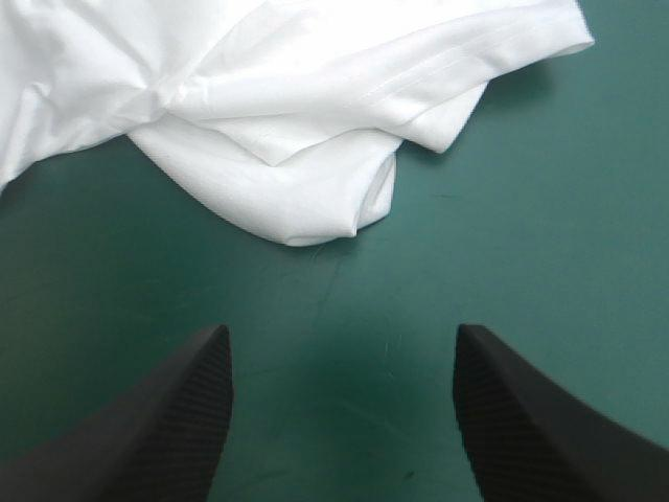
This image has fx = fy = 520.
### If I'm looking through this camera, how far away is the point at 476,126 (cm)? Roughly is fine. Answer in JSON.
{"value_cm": 26}

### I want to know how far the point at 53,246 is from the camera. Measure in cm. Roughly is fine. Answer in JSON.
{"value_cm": 26}

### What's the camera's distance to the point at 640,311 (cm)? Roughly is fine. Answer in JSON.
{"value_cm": 24}

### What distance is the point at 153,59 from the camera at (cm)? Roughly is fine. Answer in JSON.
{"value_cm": 25}

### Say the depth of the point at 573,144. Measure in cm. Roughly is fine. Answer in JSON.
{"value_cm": 26}

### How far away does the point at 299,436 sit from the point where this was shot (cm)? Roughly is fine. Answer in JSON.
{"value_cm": 23}

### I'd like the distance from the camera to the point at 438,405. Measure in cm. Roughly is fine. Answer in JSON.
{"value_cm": 23}

